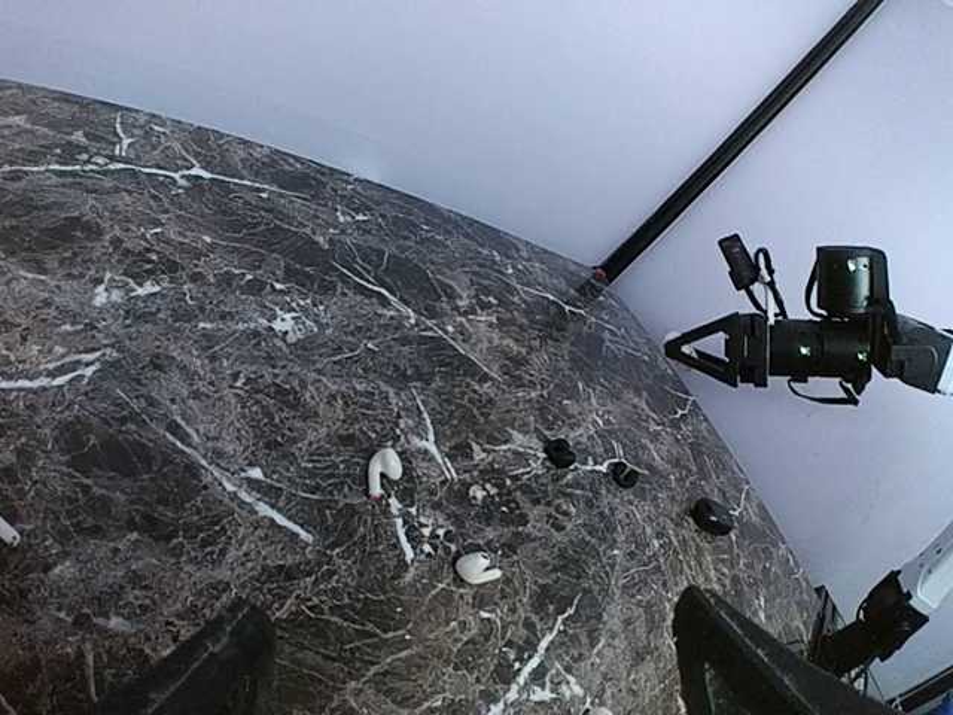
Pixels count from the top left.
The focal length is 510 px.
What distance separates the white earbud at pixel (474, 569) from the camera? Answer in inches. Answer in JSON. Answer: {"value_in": 10.0}
